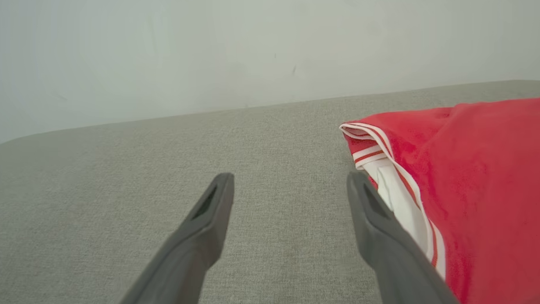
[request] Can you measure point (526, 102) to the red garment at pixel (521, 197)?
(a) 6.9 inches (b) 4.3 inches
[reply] b
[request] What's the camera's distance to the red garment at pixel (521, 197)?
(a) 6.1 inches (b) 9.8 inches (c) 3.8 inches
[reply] a
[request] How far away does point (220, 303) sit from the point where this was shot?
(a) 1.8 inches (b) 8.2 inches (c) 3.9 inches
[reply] b
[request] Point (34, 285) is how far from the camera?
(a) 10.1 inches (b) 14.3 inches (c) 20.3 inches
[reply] a
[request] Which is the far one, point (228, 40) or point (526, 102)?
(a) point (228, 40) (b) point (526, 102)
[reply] a
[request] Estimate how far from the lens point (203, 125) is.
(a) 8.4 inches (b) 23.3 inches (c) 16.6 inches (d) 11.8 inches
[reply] c
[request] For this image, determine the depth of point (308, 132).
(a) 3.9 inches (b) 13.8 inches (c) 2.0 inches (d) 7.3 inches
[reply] b
